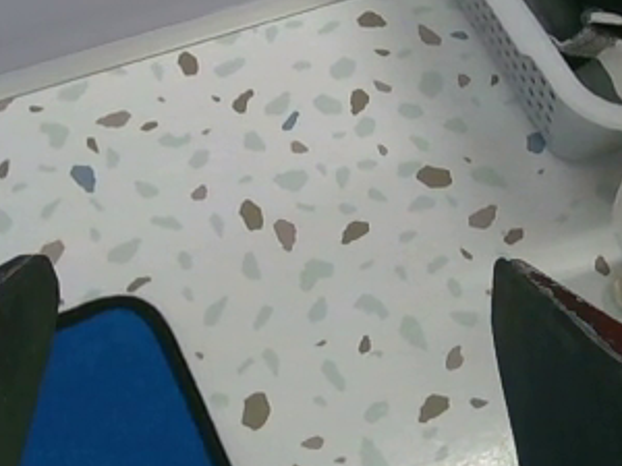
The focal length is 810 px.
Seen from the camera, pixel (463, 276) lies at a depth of 46.1 centimeters.
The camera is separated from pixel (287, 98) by 51.1 centimeters.
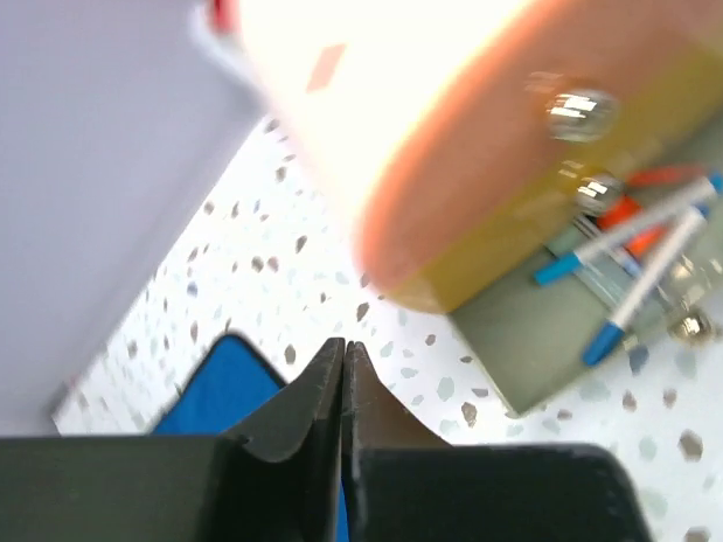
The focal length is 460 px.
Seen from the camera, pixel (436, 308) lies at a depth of 26.8 centimeters.
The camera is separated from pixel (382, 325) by 41.6 centimeters.
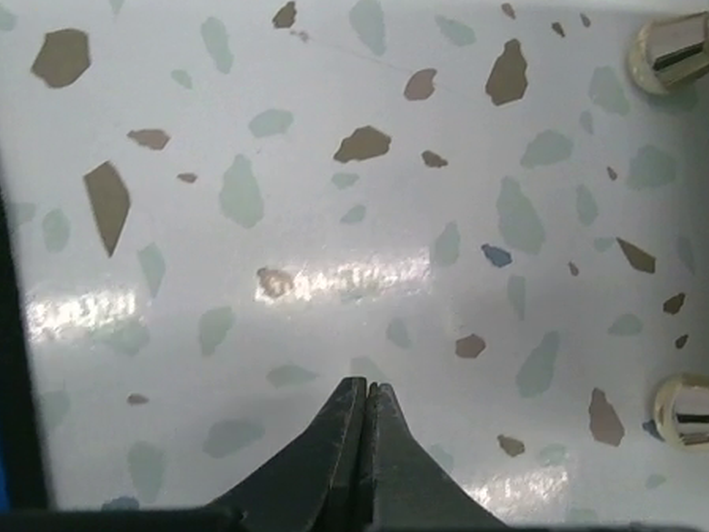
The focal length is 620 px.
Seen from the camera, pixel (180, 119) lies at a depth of 19.1 centimeters.
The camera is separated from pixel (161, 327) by 18.3 centimeters.
